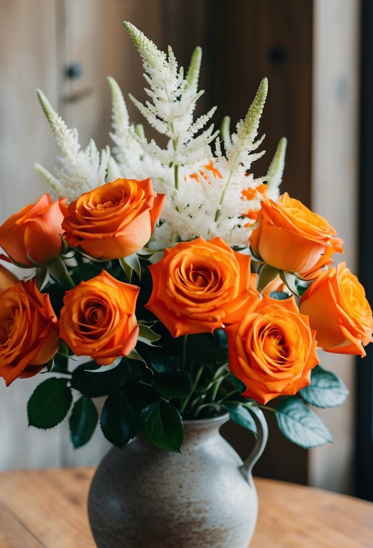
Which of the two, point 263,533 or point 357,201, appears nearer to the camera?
point 263,533

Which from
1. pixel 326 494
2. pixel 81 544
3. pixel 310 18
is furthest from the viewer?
pixel 310 18

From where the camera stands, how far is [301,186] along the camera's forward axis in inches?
63.7

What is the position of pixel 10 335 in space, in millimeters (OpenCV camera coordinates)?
(-164, 57, 657)

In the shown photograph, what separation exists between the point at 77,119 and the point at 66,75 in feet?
0.36

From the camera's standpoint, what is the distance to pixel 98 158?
30.3 inches

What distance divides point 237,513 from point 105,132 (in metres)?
1.24

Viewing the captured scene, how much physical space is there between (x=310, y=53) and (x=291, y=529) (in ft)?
3.40

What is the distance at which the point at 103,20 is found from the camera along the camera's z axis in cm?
179

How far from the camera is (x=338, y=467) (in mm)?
1657

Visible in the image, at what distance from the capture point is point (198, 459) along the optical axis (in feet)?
2.48

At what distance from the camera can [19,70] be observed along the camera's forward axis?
5.55 ft

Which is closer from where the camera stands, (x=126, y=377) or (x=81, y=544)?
(x=126, y=377)

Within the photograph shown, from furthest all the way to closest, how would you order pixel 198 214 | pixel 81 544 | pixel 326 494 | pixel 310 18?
pixel 310 18
pixel 326 494
pixel 81 544
pixel 198 214

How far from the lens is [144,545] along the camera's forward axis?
0.73m

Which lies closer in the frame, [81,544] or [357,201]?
[81,544]

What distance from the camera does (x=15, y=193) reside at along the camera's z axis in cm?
171

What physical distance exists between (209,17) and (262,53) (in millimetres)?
258

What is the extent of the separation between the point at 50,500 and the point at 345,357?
81 cm

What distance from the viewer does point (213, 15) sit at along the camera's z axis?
1922mm

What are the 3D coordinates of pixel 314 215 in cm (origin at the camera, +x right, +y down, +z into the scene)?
(13, -6, 73)

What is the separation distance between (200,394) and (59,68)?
1.21 meters

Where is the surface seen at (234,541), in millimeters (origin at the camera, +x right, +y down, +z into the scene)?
(50, 283, 753)
